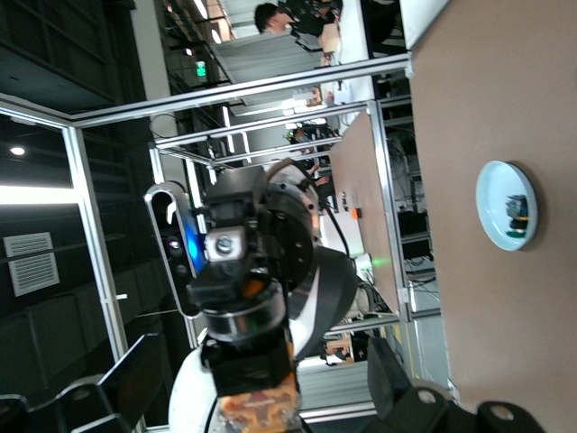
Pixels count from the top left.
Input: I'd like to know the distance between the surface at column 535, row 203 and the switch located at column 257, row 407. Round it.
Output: roughly 0.66 meters
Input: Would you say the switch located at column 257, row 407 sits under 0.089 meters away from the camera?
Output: No
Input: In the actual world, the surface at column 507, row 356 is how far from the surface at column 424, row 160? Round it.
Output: The distance is about 0.62 meters.
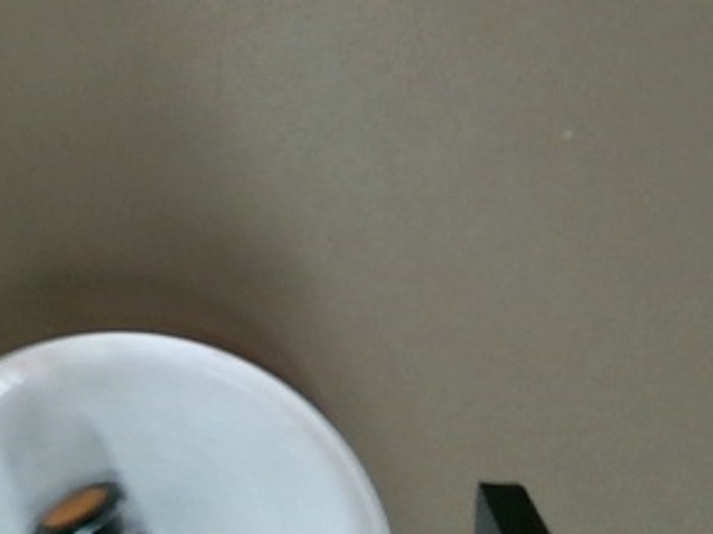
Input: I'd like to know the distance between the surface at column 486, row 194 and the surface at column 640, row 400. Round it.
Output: roughly 0.09 meters
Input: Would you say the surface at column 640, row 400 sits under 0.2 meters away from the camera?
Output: No
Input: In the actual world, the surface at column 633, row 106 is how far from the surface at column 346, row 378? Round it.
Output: The distance is about 0.14 meters.
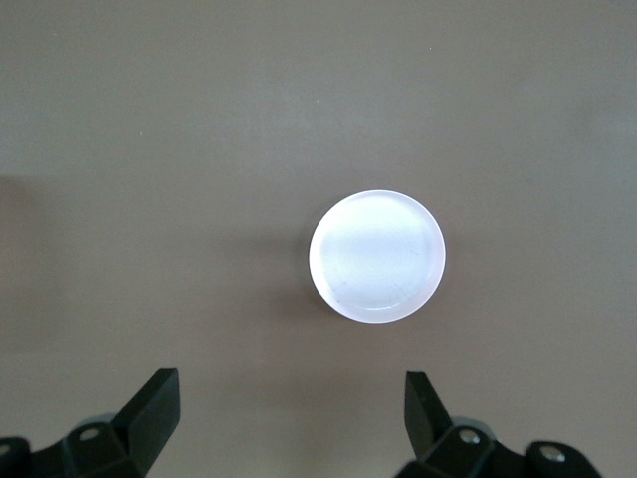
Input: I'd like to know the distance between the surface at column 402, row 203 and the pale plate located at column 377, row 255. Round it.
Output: roughly 0.08 meters
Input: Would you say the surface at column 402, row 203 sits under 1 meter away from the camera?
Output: Yes
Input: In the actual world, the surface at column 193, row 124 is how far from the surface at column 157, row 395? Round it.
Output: The distance is about 0.45 meters.
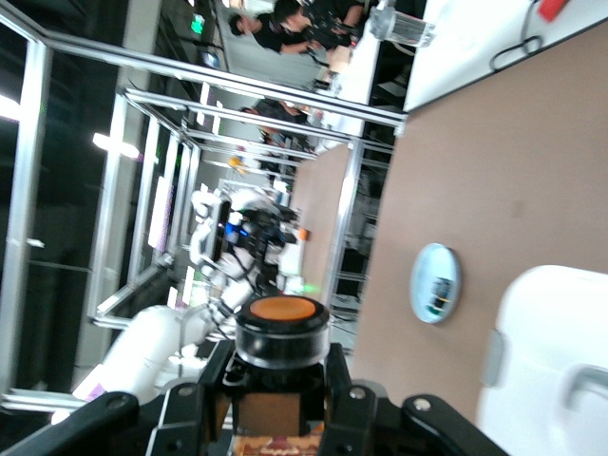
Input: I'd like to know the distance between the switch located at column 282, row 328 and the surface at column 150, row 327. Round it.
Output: roughly 0.56 meters
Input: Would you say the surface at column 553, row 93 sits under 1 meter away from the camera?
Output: Yes
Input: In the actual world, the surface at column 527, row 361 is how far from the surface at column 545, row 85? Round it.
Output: The distance is about 0.50 meters.
